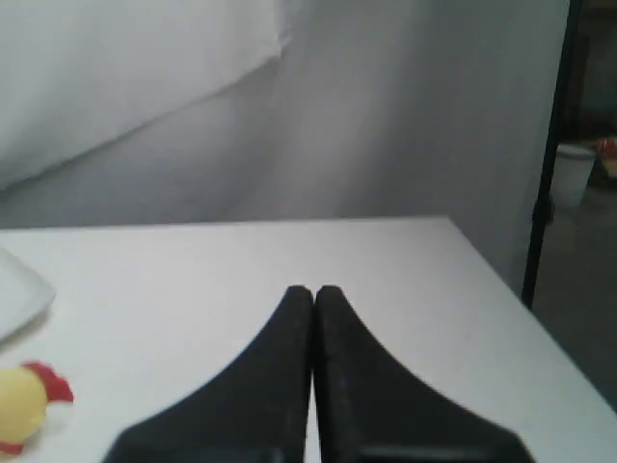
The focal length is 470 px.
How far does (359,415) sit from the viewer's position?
6.2cm

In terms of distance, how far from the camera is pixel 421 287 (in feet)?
1.800

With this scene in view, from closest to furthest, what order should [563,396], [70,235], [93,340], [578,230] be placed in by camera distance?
1. [563,396]
2. [93,340]
3. [70,235]
4. [578,230]

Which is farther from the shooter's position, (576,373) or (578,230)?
(578,230)

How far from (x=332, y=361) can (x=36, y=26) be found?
83.6 cm

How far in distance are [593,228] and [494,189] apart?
1919 mm

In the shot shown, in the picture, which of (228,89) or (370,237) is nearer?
(370,237)

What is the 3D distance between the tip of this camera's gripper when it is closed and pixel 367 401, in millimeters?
55

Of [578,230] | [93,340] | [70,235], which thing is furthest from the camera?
[578,230]

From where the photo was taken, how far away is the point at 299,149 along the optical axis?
34.13 inches

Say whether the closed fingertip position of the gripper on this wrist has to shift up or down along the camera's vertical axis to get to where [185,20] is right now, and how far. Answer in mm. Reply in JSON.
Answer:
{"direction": "up", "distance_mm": 338}

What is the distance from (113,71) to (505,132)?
0.687m

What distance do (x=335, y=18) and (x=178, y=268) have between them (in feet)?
1.581

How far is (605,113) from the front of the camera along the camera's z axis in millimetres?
2658

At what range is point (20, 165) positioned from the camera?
2.707 feet

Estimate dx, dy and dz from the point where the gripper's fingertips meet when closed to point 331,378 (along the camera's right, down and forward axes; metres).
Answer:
(0.002, -0.007, -0.044)

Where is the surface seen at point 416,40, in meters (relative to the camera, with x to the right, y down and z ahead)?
(0.185, -0.289, 0.806)

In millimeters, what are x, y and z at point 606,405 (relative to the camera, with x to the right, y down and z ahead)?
(247, 160, 394)

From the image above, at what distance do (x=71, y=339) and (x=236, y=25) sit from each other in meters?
0.536

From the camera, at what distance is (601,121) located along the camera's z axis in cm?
267.5

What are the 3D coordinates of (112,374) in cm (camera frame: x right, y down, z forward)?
(-17.0, 14.2, 41.8)

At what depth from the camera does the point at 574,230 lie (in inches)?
96.08

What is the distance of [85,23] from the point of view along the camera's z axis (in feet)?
2.444

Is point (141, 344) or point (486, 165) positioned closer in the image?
point (141, 344)

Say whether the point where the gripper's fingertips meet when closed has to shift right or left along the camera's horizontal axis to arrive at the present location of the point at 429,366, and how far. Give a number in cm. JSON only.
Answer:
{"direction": "right", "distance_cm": 10.9}

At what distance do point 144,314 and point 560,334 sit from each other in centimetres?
161.8

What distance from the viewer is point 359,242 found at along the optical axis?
646mm
